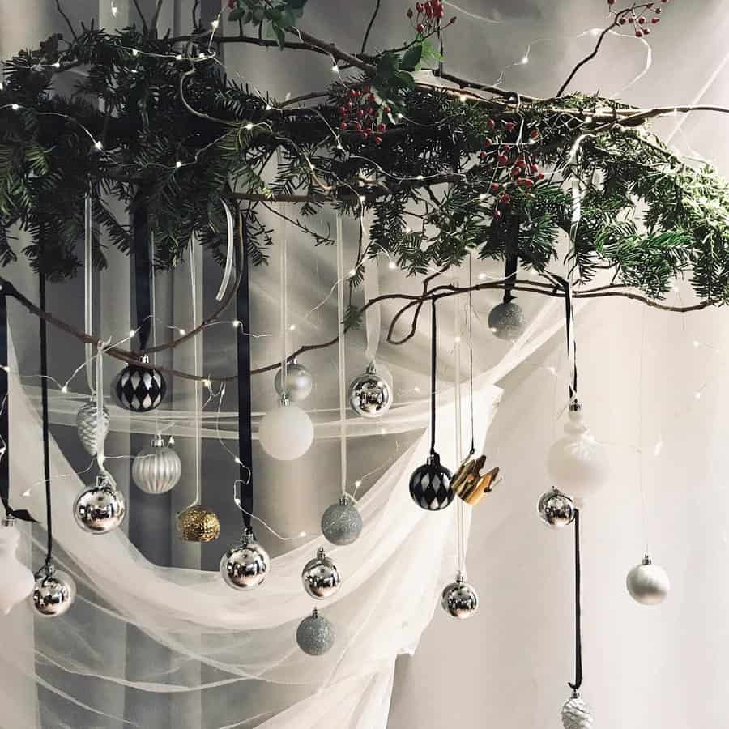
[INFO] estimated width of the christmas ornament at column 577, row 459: 0.2ft.
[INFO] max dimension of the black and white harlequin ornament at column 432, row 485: 0.2ft.
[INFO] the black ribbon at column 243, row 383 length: 1.1ft.
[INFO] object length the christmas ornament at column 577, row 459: 0.4ft.
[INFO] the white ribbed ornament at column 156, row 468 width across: 0.2ft.
